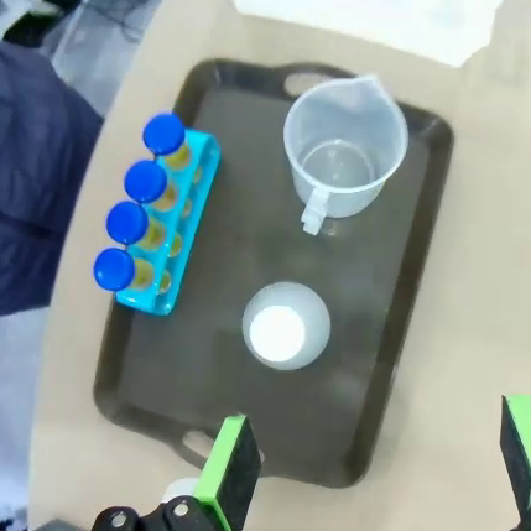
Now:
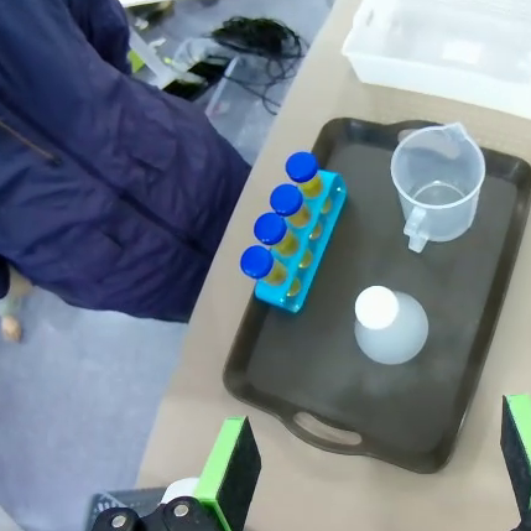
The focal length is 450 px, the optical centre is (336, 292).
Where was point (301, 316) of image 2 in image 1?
[174, 316]
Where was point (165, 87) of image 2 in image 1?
[12, 25]
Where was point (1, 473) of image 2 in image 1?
out of view
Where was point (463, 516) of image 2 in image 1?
[385, 520]
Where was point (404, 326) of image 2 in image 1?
[309, 341]
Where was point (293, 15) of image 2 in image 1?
out of view
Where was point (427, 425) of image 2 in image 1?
[337, 431]
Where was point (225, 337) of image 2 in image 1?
[89, 345]
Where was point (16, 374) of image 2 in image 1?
out of view
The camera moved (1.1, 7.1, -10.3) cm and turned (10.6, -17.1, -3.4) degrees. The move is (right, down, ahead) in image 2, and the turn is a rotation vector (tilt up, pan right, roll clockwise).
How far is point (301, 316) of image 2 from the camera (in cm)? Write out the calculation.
Match in image 1: (174, 316)
Lens distortion: too large to triangulate
Depth: about 55.3 cm
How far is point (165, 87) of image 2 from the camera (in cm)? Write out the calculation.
Match in image 1: (12, 25)
Lens distortion: too large to triangulate
Depth: about 157.5 cm
